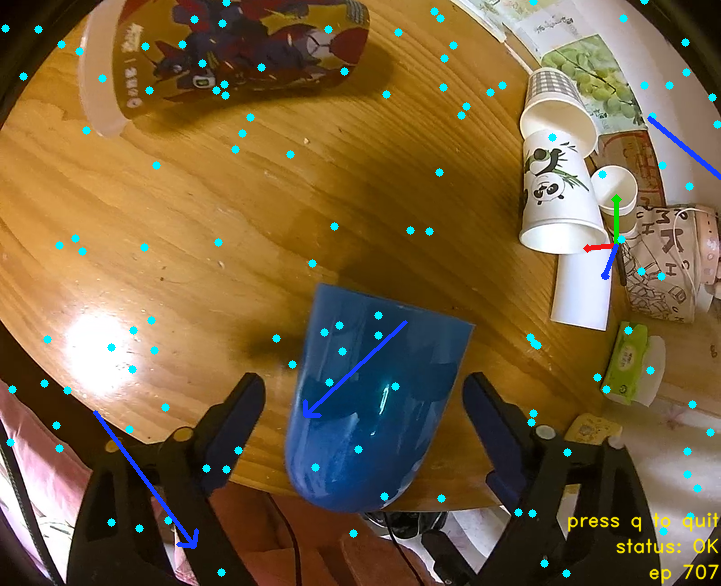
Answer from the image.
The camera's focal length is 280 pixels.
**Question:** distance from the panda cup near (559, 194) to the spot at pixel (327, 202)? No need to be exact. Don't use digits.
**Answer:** Fifteen centimetres.

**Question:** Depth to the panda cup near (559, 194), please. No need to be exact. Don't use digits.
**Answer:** Fourteen centimetres.

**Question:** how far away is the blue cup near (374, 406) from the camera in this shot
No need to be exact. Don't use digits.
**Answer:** Nine centimetres.

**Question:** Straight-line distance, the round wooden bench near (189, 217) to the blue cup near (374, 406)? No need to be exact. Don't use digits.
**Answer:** Twelve centimetres.

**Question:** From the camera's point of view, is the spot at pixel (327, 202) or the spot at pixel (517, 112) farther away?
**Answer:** The spot at pixel (517, 112).

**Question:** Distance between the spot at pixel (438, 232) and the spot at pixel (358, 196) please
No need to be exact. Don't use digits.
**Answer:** Five centimetres.

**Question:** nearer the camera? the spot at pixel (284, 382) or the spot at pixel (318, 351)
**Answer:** The spot at pixel (318, 351).

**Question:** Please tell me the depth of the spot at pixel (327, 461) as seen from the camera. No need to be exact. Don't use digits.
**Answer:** Nine centimetres.

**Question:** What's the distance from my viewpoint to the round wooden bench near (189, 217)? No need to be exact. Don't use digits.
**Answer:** Eleven centimetres.

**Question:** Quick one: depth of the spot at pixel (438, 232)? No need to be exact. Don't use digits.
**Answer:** Sixteen centimetres.

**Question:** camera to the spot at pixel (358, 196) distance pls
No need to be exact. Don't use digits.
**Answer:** Fourteen centimetres.

